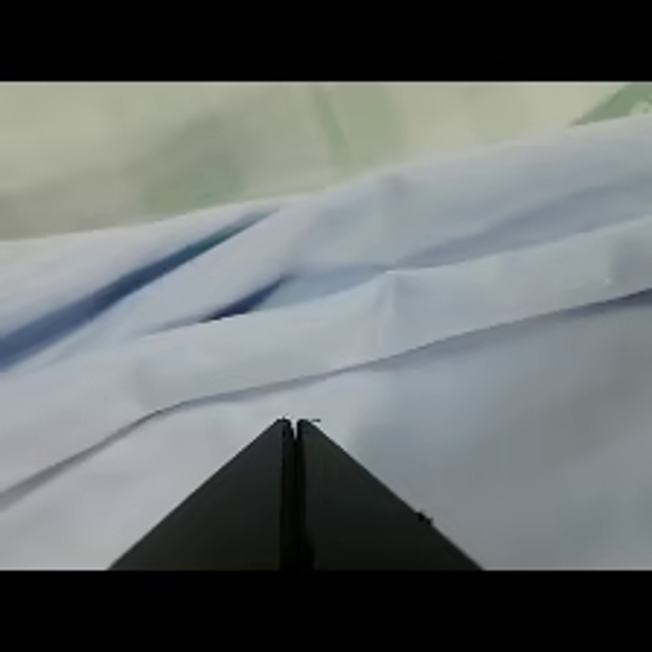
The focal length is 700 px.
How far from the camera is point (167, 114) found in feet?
0.817

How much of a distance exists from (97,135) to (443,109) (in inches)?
6.22

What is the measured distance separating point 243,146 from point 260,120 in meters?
0.013

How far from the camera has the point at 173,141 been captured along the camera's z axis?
25.1 cm

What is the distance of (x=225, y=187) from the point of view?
0.862 ft

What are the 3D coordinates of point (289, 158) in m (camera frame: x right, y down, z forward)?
(-0.006, -0.070, 0.276)

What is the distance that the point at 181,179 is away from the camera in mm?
254

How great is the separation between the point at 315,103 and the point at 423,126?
5.6 cm

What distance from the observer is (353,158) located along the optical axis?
11.49 inches

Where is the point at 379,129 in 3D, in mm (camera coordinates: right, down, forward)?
(32, -88, 298)

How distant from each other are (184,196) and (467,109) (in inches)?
5.77

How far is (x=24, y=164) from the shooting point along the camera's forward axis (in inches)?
8.89

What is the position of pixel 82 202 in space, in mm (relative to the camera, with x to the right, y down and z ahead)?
(-74, -46, 236)

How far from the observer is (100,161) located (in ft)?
0.781

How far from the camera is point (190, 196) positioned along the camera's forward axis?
256 millimetres

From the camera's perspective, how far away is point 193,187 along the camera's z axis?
0.256 meters
